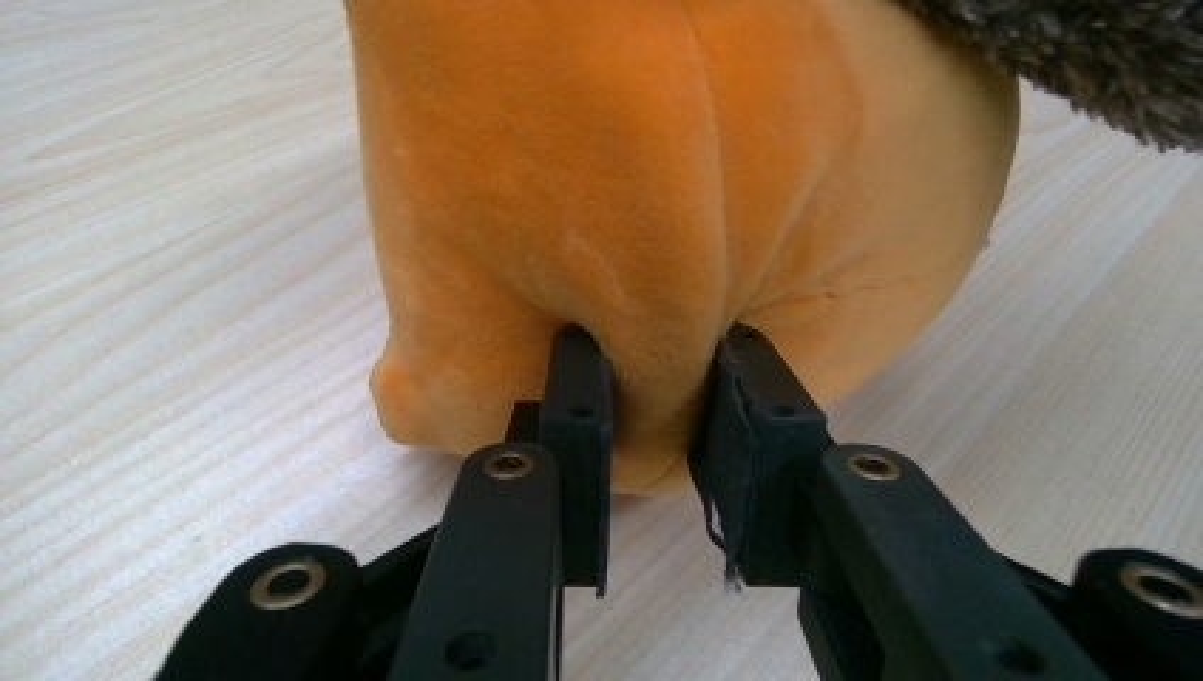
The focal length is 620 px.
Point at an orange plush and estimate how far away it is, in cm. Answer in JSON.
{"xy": [662, 171], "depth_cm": 8.9}
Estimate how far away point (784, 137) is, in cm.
9.2
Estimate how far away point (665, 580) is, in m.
0.144
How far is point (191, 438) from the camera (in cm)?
14.8
